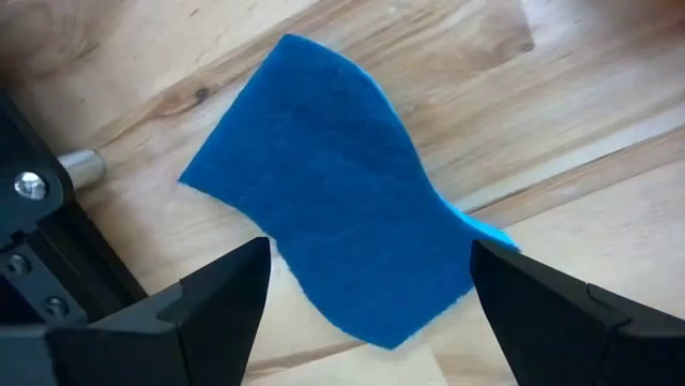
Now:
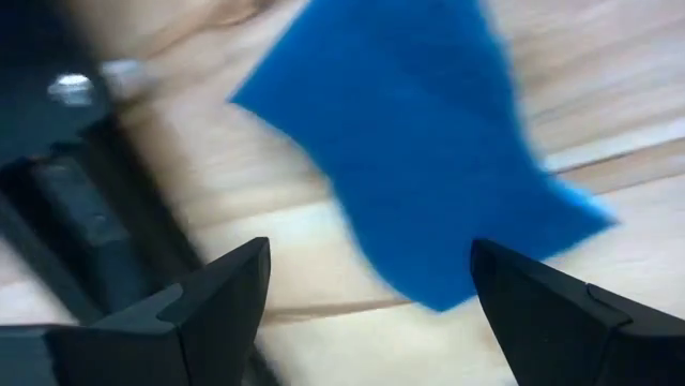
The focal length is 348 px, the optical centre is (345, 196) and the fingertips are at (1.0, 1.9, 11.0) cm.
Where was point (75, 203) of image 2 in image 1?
[31, 288]
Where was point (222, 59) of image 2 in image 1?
[169, 142]
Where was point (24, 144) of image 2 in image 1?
out of view
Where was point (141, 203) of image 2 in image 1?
[100, 279]
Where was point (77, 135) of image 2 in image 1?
[35, 224]
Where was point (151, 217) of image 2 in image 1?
[110, 292]
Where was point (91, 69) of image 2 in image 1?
[48, 163]
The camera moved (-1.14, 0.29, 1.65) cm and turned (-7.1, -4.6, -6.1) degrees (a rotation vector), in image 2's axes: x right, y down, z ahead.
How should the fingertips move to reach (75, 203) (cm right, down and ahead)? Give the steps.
Match in image 1: (31, 288)
Lens distortion: small
Corrected for the turn = (31, 288) rotated by (7.1, 4.6, 6.1) degrees = (78, 209)
Disparity in y = 209 − 203 = 6 px, too small to triangulate
Estimated depth ≈ 13.3 cm
Right of the camera ≈ -10.5 cm
Down from the camera ≈ 0.3 cm
From the fingertips = (right, down, depth) − fingertips = (-10.5, 0.3, 13.3) − (1.0, 1.9, 11.0) = (-11.5, -1.6, 2.3) cm
Would the fingertips close on that exact spot? no
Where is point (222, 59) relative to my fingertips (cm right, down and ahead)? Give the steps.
Match in image 1: (169, 142)
Lens distortion: small
Corrected for the turn = (169, 142) rotated by (7.1, 4.6, 6.1) degrees = (207, 83)
Disparity in y = 83 − 59 = 24 px
Pixels from centre = 83 − 196 = -113 px
Depth = (focal length × move down − pixels from centre × move ahead) ÷ disparity = (348 × 0.29 − (-113) × 1.65) ÷ 24 = (100.92 − (-186.45)) ÷ 24 = 287.37 ÷ 24 = 12.0 cm
Right of the camera = (x − centre x) × depth ÷ focal length = (222 − 345) × 12.0 ÷ 348 = -4.2 cm
Down from the camera = (y − centre y) × depth ÷ focal length = (59 − 196) × 12.0 ÷ 348 = -4.7 cm
From the fingertips = (right, down, depth) − fingertips = (-4.2, -4.7, 12.0) − (1.0, 1.9, 11.0) = (-5.2, -6.6, 1.0) cm
Would the fingertips close on that exact spot? no
